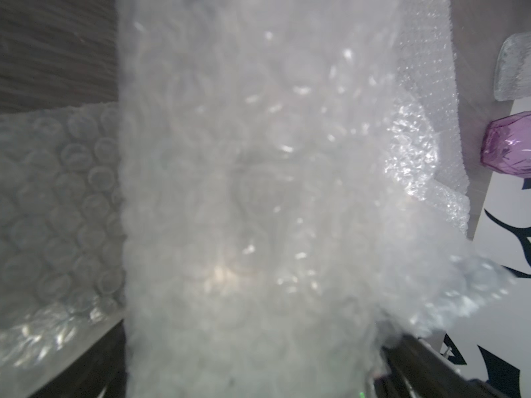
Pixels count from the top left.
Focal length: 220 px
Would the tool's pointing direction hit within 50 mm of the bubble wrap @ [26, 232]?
No
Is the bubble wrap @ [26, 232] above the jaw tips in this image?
Yes
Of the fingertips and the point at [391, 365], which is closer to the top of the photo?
The fingertips
